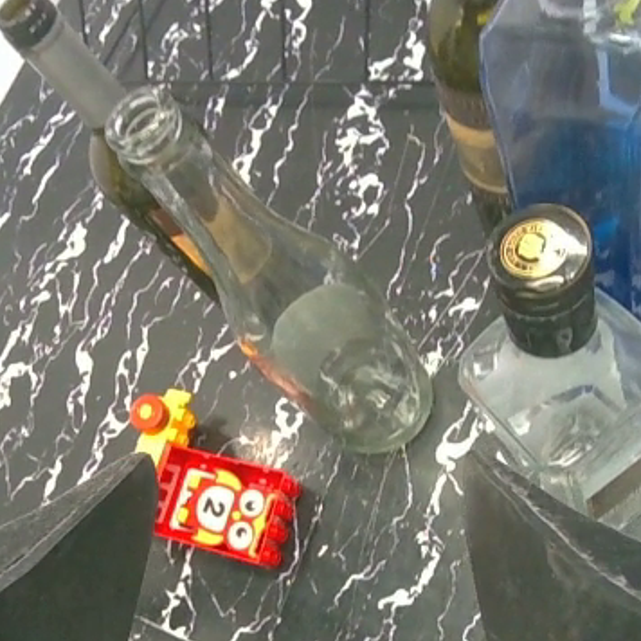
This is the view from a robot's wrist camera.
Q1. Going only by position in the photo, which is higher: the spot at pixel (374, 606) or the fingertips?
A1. the fingertips

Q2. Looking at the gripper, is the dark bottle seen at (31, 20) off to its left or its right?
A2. left

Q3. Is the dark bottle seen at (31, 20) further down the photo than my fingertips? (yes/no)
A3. no

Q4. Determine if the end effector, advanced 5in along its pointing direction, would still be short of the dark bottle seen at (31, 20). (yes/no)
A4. yes

